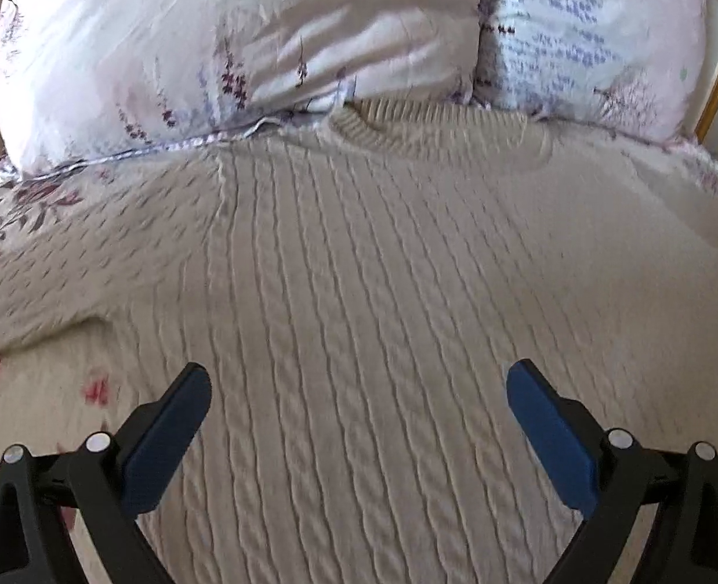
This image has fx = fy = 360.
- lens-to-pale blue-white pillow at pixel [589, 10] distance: 23.6 cm
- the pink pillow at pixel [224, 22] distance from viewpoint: 19.7 cm
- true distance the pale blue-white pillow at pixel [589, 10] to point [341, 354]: 43.2 cm
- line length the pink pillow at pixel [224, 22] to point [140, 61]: 7.6 cm
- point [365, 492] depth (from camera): 13.5 cm
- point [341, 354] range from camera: 17.3 cm
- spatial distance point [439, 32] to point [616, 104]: 27.0 cm
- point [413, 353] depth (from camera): 17.6 cm
